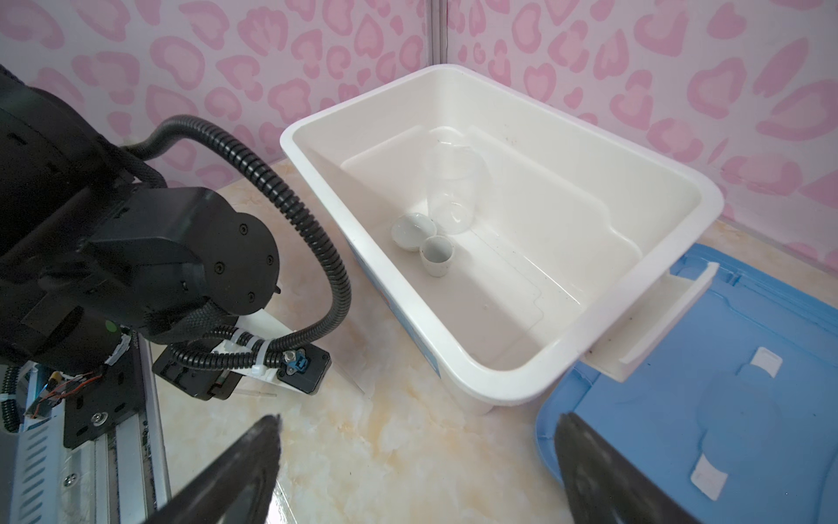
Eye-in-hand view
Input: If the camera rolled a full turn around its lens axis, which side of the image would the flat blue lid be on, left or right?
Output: right
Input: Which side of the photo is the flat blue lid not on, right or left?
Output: left
